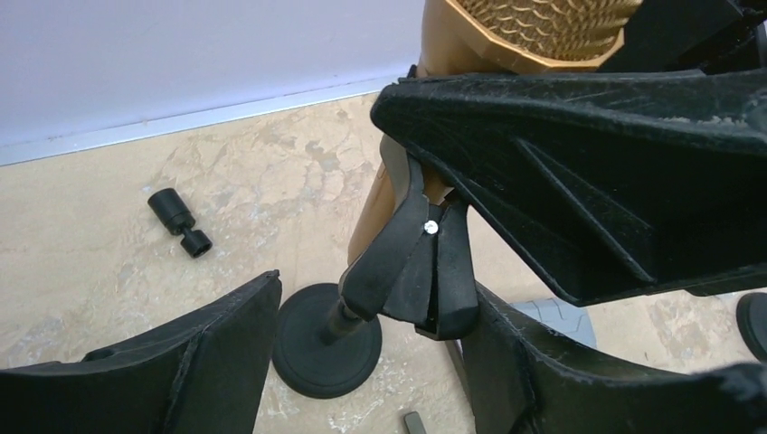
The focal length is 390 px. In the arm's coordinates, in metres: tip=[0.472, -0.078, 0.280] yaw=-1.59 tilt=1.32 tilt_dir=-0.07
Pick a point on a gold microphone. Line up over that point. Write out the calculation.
Gold microphone: at (523, 36)
Going straight down, the gripper lands at: (368, 284)
Error right in the picture ≈ 0.016 m
Error up in the picture ≈ 0.024 m
Picture right, in the arm's axes = (cos(yaw), sin(yaw)) = (cos(-1.59), sin(-1.59)) = (-0.019, -1.000)
Picture up, in the arm's axes = (-sin(yaw), cos(yaw)) = (1.000, -0.019)
Move = error right · picture right + error up · picture up = 0.016 · (-0.019, -1.000) + 0.024 · (1.000, -0.019) = (0.024, -0.016) m
Goal = tip + move = (0.472, -0.078) + (0.024, -0.016) = (0.496, -0.094) m
Distance to move = √(0.024² + (-0.016)²) = 0.029 m
Already lined up (within 0.02 m)? 0.029 ≥ 0.02, so no
